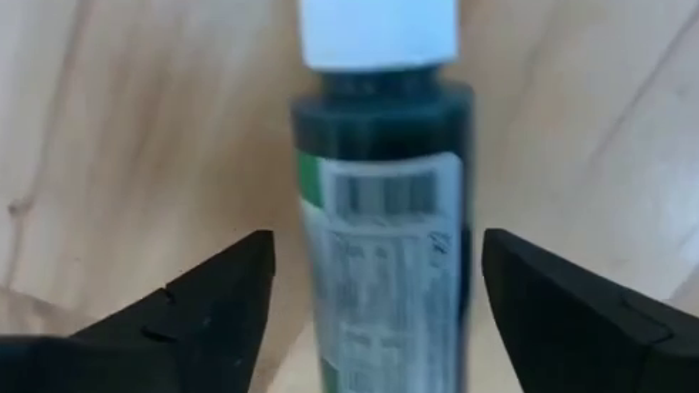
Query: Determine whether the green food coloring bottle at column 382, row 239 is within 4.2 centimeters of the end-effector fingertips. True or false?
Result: True
